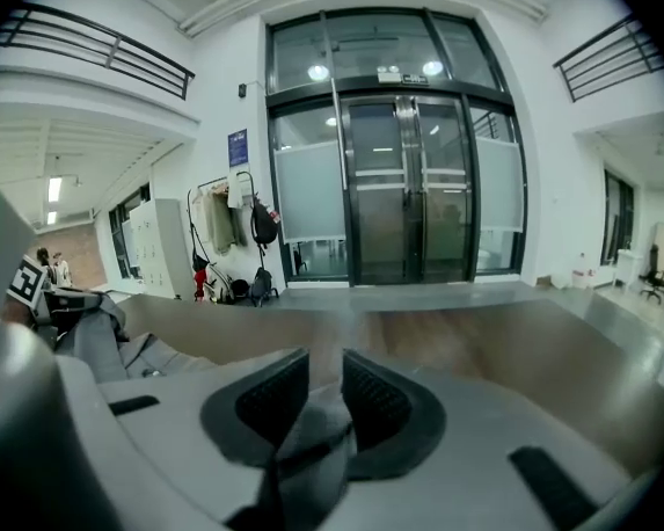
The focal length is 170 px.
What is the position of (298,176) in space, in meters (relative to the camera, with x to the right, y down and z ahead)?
(-0.422, -1.138, 2.074)

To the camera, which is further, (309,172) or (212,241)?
(309,172)

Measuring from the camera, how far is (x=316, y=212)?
7.127 feet

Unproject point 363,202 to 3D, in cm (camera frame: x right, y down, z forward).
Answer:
(38.0, -76.0, 202.9)

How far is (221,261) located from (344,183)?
1930 millimetres

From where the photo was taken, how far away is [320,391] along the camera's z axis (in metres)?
0.150

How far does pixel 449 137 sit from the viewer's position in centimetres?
162.8

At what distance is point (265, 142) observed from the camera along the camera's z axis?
6.059 ft

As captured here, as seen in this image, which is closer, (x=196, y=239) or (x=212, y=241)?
(x=212, y=241)

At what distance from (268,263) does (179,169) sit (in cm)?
205.5

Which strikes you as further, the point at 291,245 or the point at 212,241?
the point at 291,245

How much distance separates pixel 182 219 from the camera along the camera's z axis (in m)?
2.098

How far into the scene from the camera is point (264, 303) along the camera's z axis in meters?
2.032

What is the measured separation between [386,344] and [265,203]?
183.0 cm

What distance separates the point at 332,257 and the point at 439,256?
141.4cm

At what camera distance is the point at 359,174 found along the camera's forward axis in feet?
6.363

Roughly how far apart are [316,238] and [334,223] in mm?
303

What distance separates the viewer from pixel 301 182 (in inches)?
82.27

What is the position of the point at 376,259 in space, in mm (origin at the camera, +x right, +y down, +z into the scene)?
(564, -82, 2210)

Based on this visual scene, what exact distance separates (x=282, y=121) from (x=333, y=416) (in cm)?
277.7

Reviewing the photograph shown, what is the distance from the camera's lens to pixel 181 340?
0.709ft
